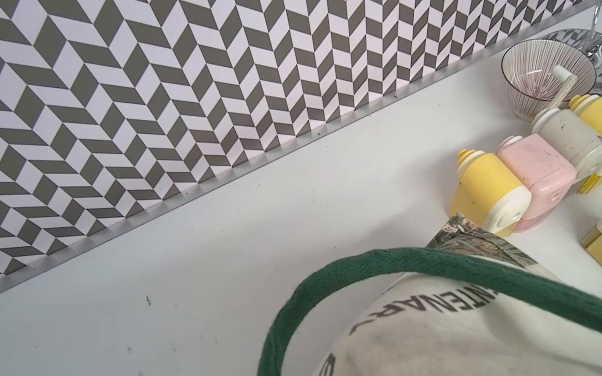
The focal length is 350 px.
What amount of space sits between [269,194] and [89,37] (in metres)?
0.257

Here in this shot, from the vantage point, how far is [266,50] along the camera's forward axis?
427mm

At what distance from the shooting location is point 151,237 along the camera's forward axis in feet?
1.553

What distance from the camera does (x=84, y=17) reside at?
34.0cm

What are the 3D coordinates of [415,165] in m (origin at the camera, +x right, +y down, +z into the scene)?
(0.175, -0.029, 0.516)

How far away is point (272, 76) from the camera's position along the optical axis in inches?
17.83

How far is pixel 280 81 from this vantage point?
461mm

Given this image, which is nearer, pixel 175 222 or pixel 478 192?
pixel 478 192

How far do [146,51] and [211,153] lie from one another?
5.72 inches

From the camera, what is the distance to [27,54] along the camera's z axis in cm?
34.1

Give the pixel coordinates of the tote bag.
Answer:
(463,353)

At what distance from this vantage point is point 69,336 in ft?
1.302

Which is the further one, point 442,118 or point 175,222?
point 442,118

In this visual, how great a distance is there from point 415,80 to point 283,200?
0.276m

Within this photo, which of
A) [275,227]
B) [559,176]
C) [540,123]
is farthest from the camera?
[275,227]

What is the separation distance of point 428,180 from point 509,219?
16.4 centimetres

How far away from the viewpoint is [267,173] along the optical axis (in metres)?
0.532

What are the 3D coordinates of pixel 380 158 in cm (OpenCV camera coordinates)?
(12.6, -4.0, 53.1)
